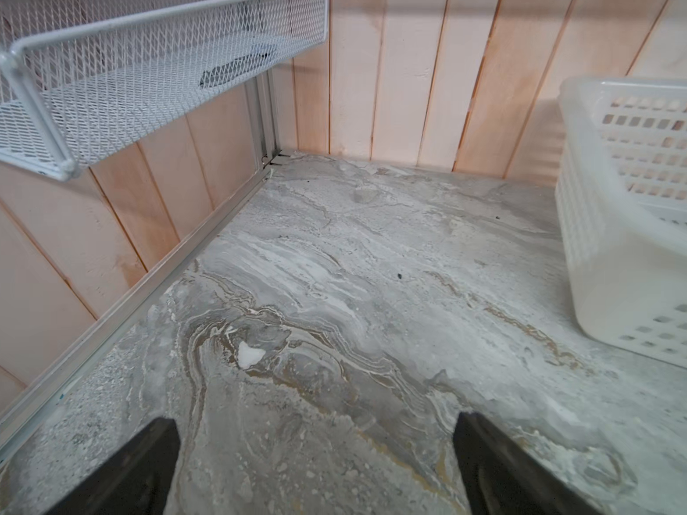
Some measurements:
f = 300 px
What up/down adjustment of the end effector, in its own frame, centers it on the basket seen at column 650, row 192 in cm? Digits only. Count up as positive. +1.3
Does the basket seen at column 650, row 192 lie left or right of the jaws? right
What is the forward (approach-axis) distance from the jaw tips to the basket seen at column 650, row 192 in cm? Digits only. 21.8
